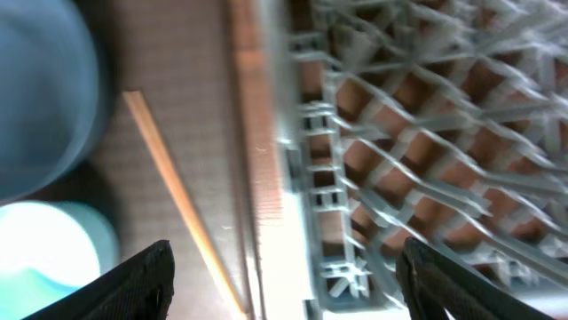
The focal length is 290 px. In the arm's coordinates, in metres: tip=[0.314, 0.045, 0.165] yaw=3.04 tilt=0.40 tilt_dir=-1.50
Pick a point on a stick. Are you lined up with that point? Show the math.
Stick: at (133, 97)
Where the gripper would land: (290, 214)
Offset right in the picture ≈ -0.155 m
Offset up in the picture ≈ 0.087 m
Picture right, in the arm's axes = (cos(yaw), sin(yaw)) = (cos(3.04), sin(3.04)) = (-0.995, 0.101)
Picture up, in the arm's axes = (-sin(yaw), cos(yaw)) = (-0.101, -0.995)
Move = offset right × picture right + offset up × picture up = -0.155 × (-0.995, 0.101) + 0.087 × (-0.101, -0.995) = (0.145, -0.102) m
Target = tip + move = (0.314, 0.045) + (0.145, -0.102) = (0.459, -0.057) m
Length of the move = √(0.145² + (-0.102)²) = 0.177 m
Lined up (within 0.02 m)? 0.177 ≥ 0.02, so no
